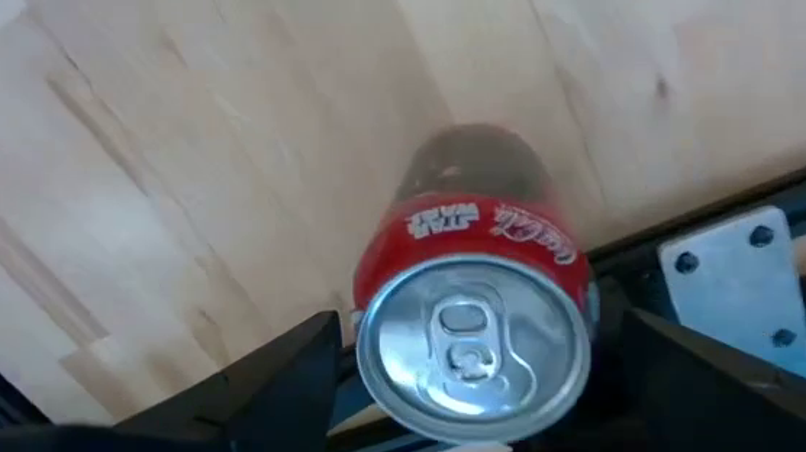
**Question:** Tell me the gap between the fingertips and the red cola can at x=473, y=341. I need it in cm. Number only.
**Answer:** 0.3

